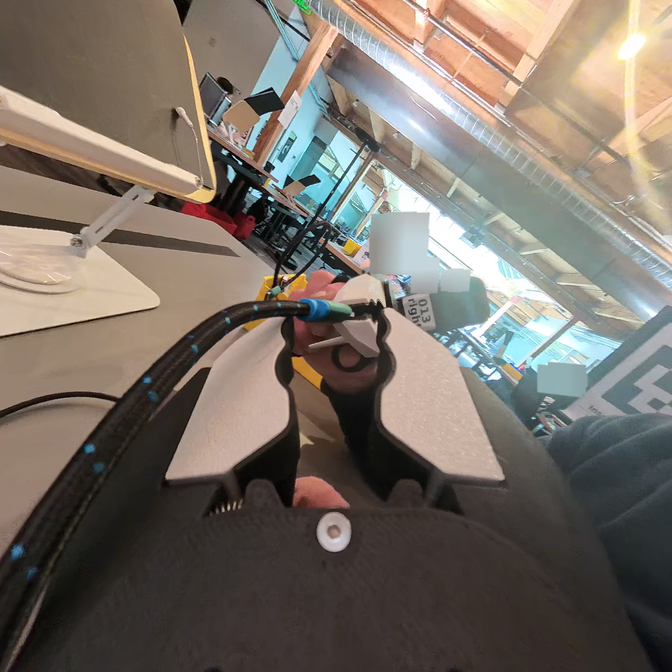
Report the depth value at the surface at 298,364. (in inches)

Somewhere near 19.5 in.

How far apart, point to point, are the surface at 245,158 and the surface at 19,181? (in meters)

I'd say 2.353 m.

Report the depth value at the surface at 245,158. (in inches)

Around 94.1 in.

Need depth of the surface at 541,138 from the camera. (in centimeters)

It's roughly 335.8 cm from the lens.

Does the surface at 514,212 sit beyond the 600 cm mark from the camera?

no

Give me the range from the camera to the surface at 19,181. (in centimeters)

Roughly 43.0 cm from the viewpoint.

